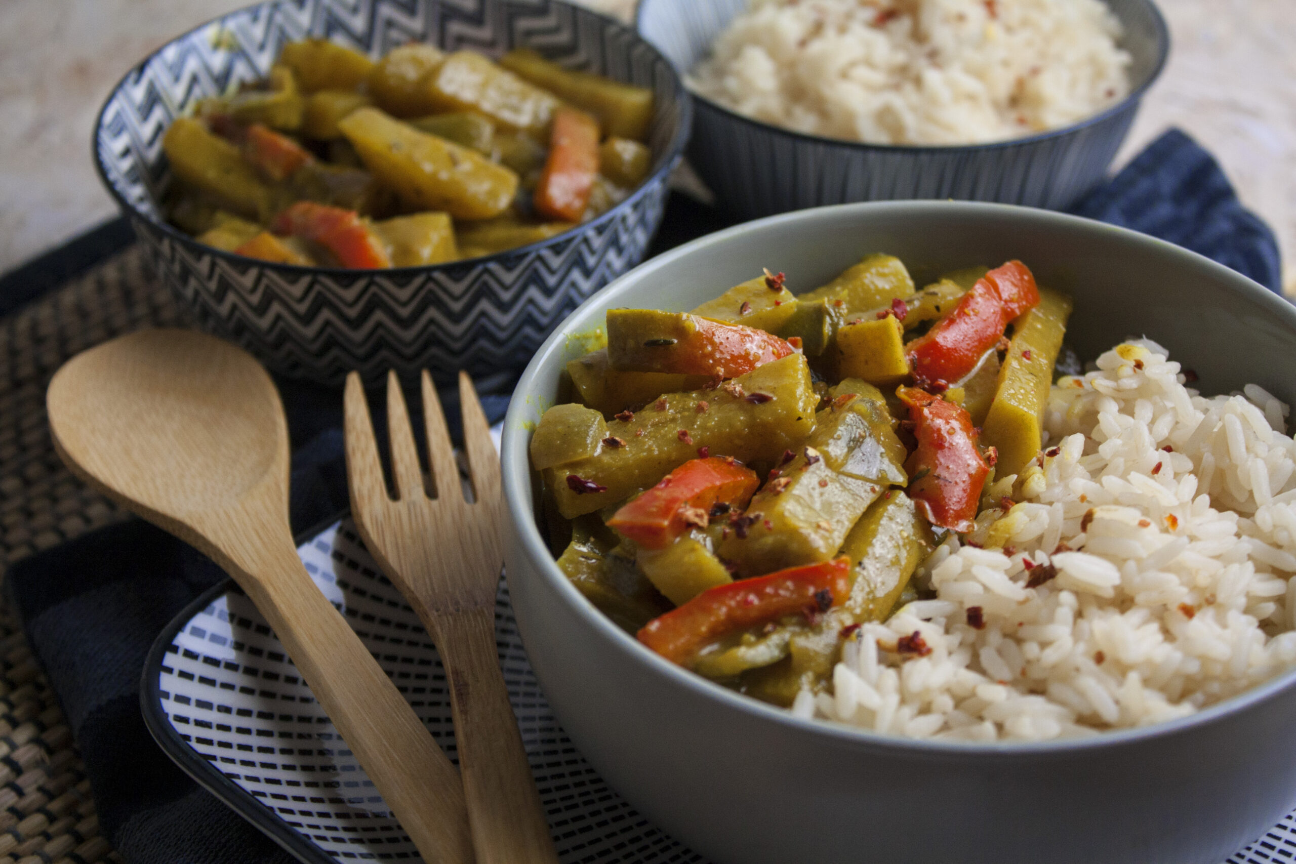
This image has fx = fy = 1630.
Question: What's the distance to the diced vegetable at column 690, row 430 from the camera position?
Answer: 30.9 centimetres

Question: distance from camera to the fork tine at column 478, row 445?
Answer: 36.2 centimetres

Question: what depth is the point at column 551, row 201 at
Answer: 45.1 centimetres

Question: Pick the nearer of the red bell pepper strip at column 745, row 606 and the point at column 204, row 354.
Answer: the red bell pepper strip at column 745, row 606

